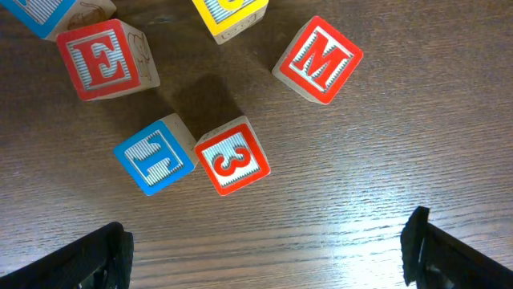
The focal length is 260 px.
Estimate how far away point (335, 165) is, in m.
0.168
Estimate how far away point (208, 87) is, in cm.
15.3
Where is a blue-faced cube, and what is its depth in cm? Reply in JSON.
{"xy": [50, 16], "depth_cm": 11.3}
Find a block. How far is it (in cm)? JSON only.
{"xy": [321, 57], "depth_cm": 12.2}
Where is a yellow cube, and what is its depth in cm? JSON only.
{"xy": [228, 15], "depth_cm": 11.7}
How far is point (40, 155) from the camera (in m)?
0.157
